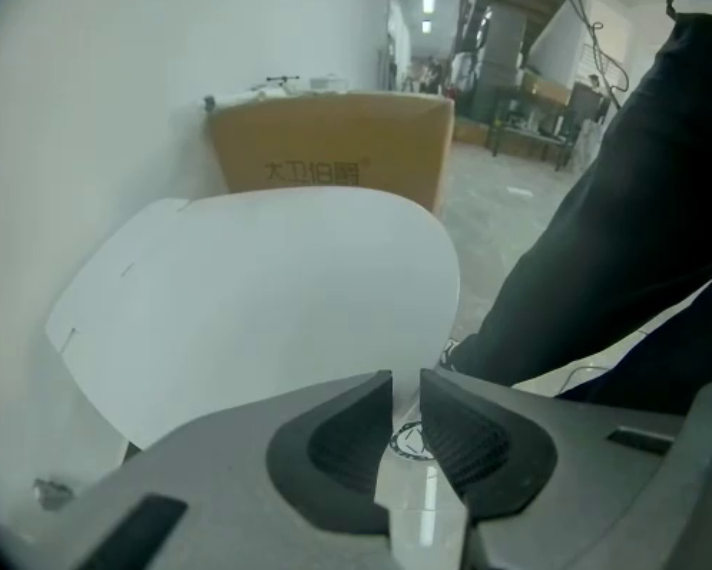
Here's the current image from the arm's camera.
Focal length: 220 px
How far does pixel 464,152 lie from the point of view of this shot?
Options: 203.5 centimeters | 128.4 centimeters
203.5 centimeters
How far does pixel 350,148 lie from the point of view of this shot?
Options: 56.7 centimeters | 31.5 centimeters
56.7 centimeters
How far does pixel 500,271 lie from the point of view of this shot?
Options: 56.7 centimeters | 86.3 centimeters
86.3 centimeters
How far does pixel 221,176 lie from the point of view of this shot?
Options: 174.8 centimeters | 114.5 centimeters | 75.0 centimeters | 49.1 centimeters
75.0 centimeters
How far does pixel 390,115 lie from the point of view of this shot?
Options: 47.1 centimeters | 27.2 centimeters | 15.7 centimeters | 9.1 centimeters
47.1 centimeters
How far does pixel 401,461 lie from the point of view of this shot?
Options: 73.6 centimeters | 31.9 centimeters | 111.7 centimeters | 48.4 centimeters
48.4 centimeters
